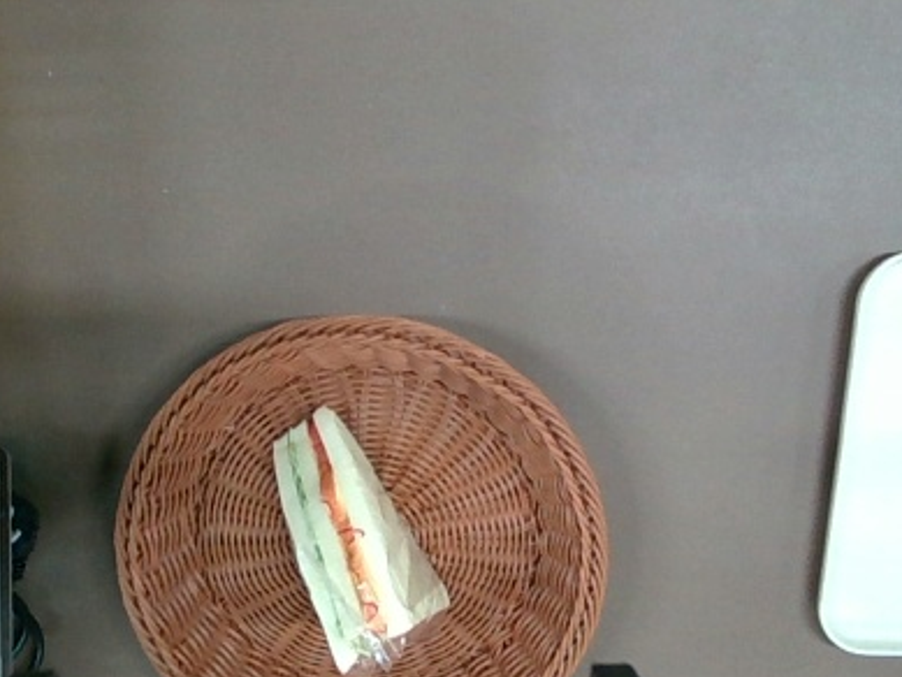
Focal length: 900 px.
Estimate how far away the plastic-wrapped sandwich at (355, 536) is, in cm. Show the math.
True size ≈ 6.3 cm
Edges: (301, 569), (396, 512)
Apparent size = √((396 - 301)² + (569 - 512)²) = 111 px
Distance = focal length · true size / apparent size = 900 · 6.3 / 111 = 51.1 cm
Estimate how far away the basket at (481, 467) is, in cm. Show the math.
True size ≈ 29.1 cm
Edges: (117, 547), (606, 547)
Apparent size = 606 - 117 = 489 px
Distance = focal length · true size / apparent size = 900 · 29.1 / 489 = 53.6 cm
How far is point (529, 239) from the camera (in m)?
0.55
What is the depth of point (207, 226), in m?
0.55
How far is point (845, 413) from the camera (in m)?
0.57
